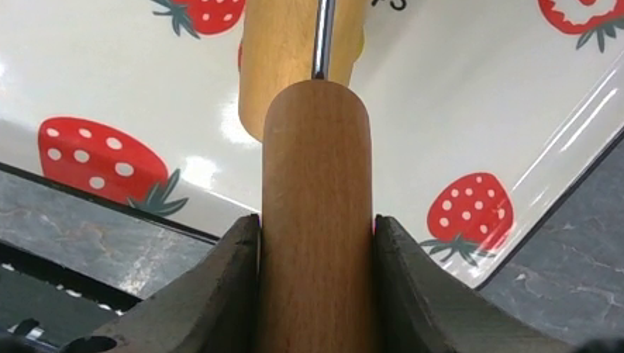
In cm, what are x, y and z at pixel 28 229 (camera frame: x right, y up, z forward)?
(-16.4, -3.1, 35.6)

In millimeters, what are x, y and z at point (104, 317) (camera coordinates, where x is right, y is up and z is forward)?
(-133, -91, 397)

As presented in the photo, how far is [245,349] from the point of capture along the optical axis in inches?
3.84

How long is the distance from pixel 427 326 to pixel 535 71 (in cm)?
23.5

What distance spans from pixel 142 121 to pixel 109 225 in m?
0.08

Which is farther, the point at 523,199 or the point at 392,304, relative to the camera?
the point at 523,199

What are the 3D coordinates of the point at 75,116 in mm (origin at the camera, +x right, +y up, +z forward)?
(-117, 30, 304)

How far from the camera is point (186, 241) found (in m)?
0.36

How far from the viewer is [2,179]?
33.3cm

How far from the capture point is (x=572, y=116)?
0.30 metres

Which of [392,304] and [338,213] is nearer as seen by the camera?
[392,304]

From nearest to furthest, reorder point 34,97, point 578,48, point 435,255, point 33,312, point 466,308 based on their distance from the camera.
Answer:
point 466,308
point 578,48
point 34,97
point 435,255
point 33,312

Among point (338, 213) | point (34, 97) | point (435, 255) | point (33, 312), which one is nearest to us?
point (338, 213)

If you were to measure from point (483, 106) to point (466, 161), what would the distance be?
0.03 m

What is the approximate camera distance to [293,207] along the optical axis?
0.13m

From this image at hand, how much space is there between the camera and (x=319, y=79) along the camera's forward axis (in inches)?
6.27

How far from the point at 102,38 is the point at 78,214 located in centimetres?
11.5

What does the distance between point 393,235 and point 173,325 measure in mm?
56

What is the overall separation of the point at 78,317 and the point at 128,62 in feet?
0.63

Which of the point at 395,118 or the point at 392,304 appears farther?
the point at 395,118

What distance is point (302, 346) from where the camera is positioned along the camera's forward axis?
0.359ft

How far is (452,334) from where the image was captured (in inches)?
3.05

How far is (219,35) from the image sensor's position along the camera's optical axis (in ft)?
0.91
